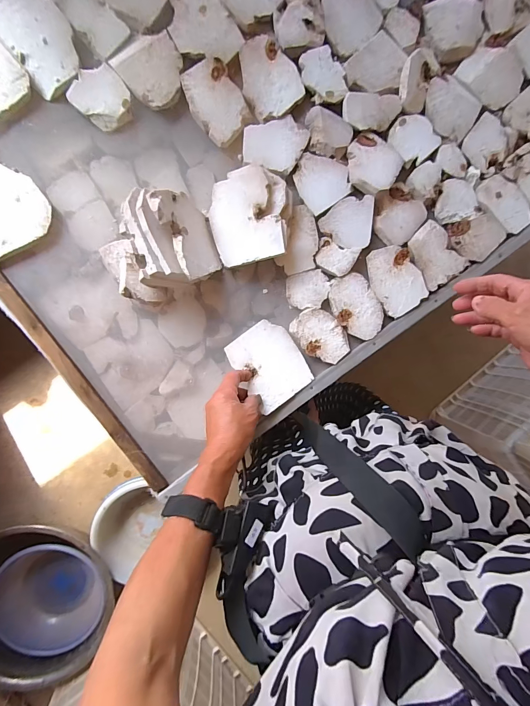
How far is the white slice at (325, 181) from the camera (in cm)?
48.8
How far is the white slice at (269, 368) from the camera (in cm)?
49.6
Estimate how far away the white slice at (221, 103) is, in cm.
47.5
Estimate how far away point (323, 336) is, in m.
0.495
